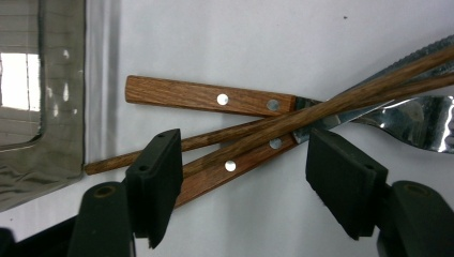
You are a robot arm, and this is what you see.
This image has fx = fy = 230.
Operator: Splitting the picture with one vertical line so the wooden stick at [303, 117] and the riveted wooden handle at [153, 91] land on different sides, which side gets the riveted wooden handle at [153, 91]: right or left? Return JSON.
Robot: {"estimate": "left"}
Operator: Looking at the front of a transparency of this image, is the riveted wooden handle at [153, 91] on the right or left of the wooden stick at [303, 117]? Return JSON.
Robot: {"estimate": "left"}
